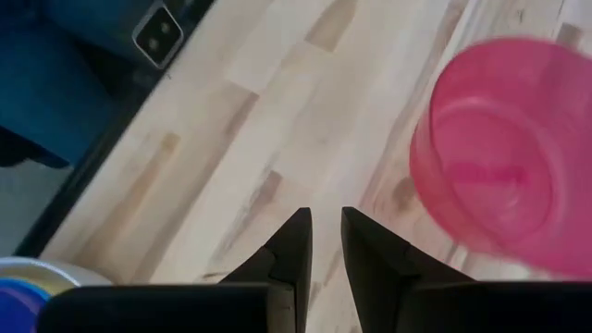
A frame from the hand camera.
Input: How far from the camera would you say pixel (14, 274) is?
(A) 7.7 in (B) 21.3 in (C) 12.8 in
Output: (A) 7.7 in
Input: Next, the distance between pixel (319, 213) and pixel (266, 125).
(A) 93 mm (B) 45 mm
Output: (A) 93 mm
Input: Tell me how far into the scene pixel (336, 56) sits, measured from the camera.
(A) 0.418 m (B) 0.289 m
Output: (B) 0.289 m
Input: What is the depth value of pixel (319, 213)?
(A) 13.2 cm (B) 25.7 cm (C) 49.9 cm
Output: (B) 25.7 cm
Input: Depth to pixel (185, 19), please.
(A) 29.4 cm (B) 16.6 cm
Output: (A) 29.4 cm
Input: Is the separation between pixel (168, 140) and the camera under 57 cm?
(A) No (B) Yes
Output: (B) Yes
